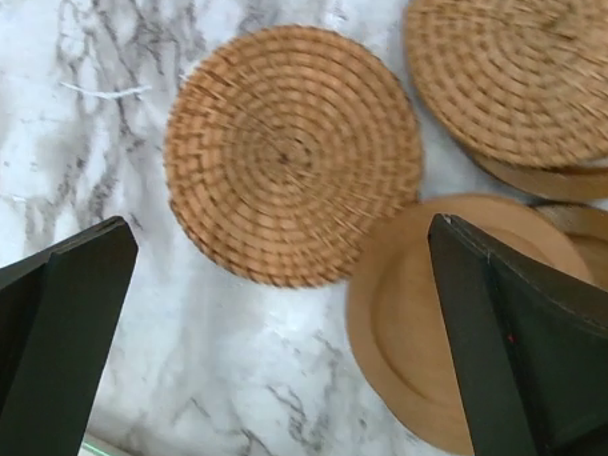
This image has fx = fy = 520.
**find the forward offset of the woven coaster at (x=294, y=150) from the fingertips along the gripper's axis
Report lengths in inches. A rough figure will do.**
2 in

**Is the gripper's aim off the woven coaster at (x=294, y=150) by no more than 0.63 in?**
no

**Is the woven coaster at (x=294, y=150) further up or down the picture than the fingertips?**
up

